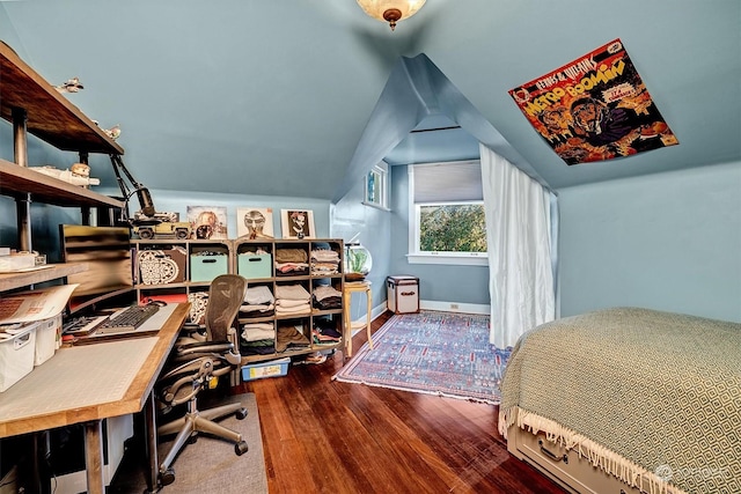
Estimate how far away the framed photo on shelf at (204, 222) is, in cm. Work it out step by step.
Edge pixels: (186, 219), (227, 219)
True size ≈ 35.2 cm
Size in pixels = 227 - 186 = 41 px
Focal length ≈ 310 px
Depth = focal length × true size / size in pixels = 310 × 35.2 / 41 = 266.1 cm
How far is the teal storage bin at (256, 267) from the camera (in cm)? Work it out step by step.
Edge pixels: (237, 266), (272, 266)
True size ≈ 29.6 cm
Size in pixels = 272 - 237 = 35 px
Depth = focal length × true size / size in pixels = 310 × 29.6 / 35 = 262.2 cm
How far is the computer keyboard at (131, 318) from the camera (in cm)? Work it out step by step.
Edge pixels: (102, 333), (158, 303)
True size ≈ 32.8 cm
Size in pixels = √((158 - 102)² + (333 - 303)²) = 64 px
Depth = focal length × true size / size in pixels = 310 × 32.8 / 64 = 158.9 cm
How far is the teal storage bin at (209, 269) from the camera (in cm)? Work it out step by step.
Edge pixels: (189, 268), (228, 268)
True size ≈ 30.0 cm
Size in pixels = 228 - 189 = 39 px
Depth = focal length × true size / size in pixels = 310 × 30.0 / 39 = 238.5 cm
